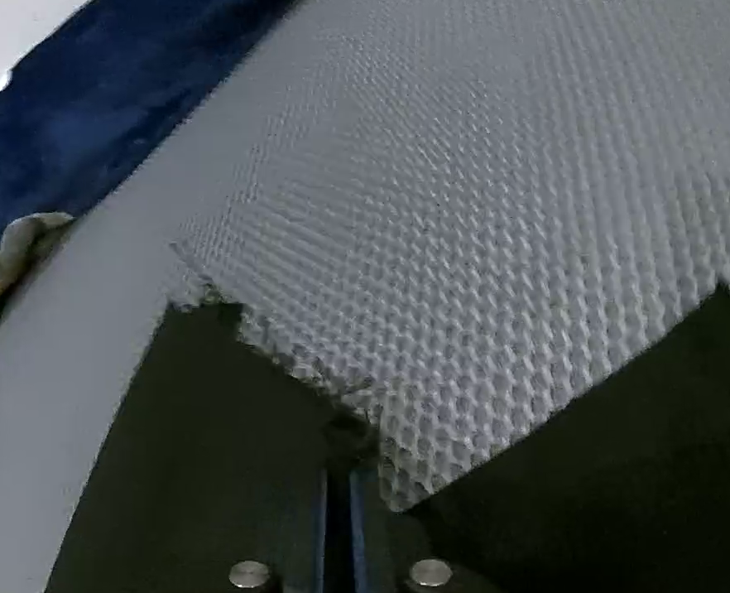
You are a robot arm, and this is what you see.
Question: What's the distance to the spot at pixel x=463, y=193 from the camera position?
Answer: 16.1 centimeters

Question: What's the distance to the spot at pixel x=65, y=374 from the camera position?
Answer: 26.6 centimeters

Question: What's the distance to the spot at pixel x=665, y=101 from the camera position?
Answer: 13.2 centimeters

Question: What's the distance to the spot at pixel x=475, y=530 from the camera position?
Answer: 11.1 centimeters

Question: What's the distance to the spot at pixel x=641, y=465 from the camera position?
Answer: 9.7 centimeters

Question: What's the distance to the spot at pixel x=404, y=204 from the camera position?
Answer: 17.3 centimeters

